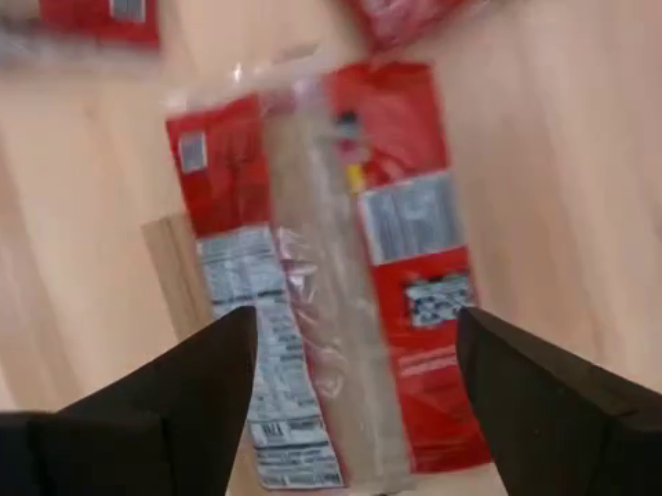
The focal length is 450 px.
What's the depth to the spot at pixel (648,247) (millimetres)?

About 174 millimetres

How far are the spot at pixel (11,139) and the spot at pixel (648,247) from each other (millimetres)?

About 272 millimetres

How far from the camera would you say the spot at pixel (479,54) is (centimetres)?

About 17.5 centimetres

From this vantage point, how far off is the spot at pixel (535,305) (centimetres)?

About 17.9 centimetres

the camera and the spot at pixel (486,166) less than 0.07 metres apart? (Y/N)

N

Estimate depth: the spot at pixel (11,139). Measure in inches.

About 7.7 inches

